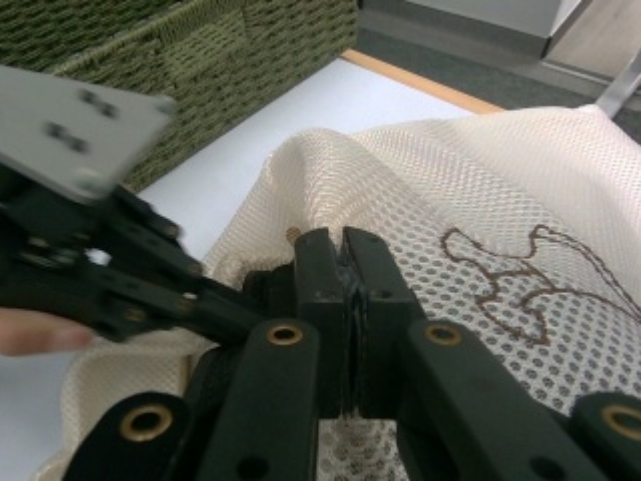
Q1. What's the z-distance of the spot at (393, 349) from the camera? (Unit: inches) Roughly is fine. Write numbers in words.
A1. Three inches

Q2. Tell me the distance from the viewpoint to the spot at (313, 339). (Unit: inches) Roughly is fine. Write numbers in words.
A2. Three inches

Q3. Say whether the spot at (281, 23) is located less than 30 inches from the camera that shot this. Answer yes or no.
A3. Yes

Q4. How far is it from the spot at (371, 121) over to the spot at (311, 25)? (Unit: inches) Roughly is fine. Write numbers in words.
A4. Four inches

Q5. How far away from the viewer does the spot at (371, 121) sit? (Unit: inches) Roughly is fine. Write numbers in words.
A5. Sixteen inches

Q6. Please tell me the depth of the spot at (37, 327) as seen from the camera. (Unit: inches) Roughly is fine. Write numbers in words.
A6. Six inches

